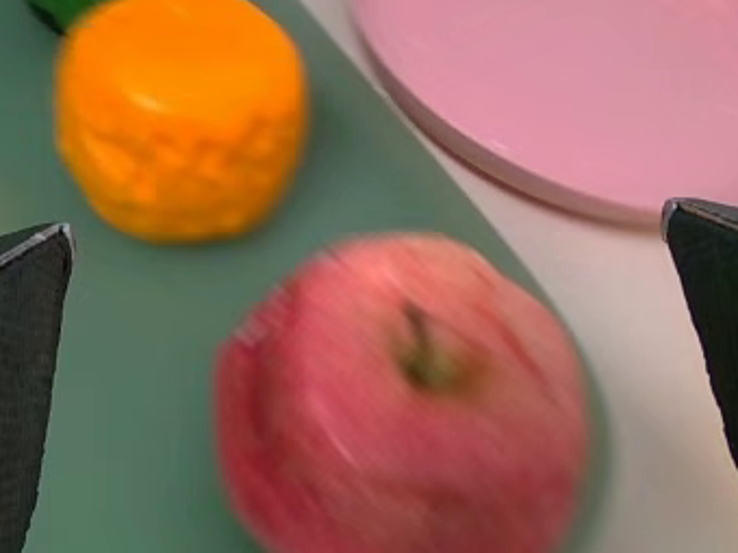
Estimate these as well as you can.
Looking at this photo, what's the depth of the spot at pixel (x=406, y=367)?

~6.6 inches.

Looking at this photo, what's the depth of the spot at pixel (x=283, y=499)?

~6.6 inches.

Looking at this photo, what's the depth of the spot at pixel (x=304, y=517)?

~6.6 inches.

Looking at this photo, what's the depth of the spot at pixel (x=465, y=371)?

~6.7 inches.

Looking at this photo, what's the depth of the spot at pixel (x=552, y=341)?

~7.2 inches.

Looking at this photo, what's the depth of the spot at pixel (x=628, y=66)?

~13.9 inches.

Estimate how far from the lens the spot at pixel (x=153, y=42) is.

~8.6 inches.

